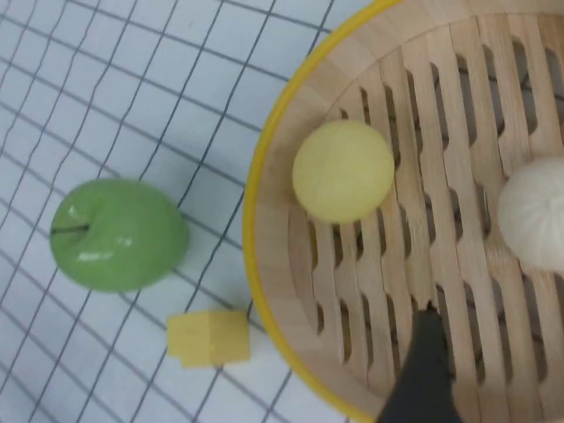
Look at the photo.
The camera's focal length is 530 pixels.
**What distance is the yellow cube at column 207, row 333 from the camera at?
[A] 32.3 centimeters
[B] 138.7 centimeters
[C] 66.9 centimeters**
A

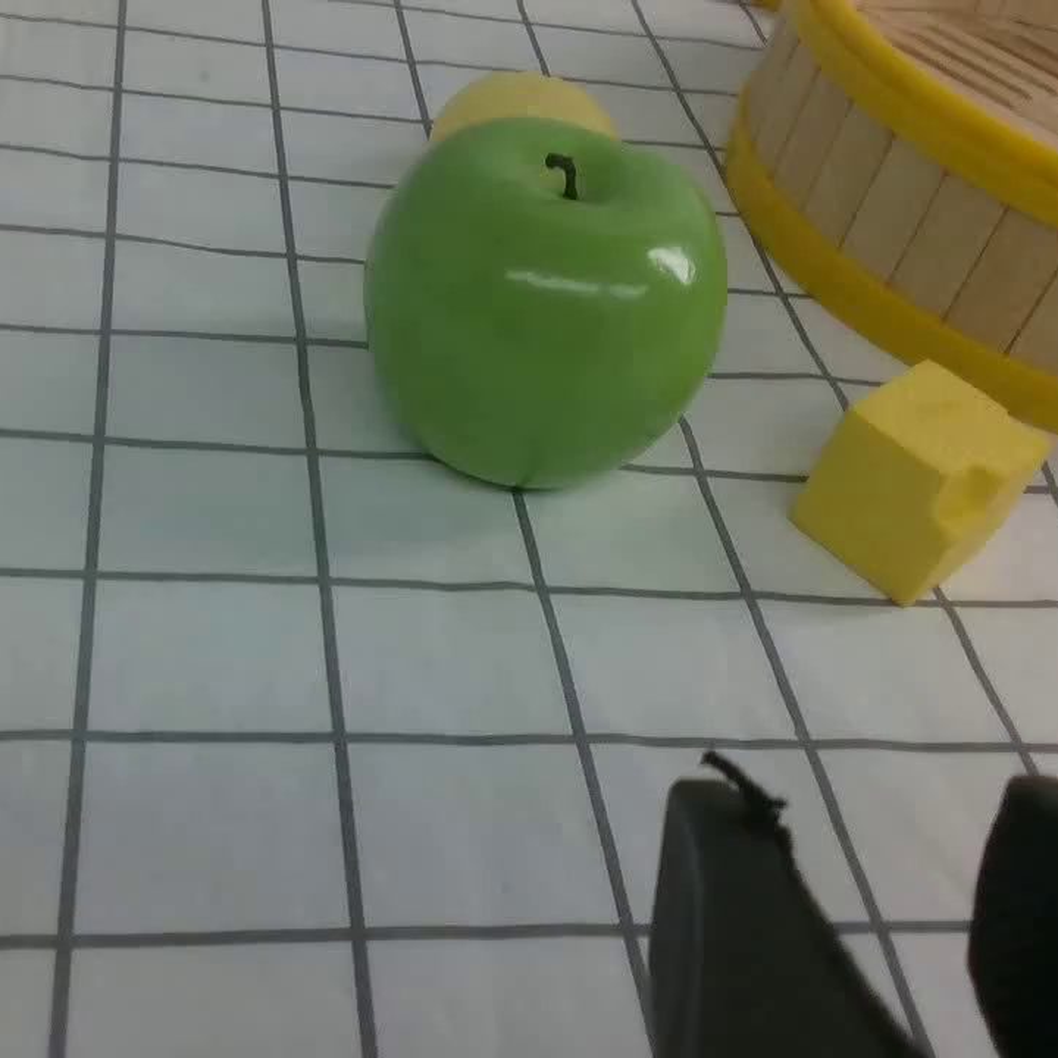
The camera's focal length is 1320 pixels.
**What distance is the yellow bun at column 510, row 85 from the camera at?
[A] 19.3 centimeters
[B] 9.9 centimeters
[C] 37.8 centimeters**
C

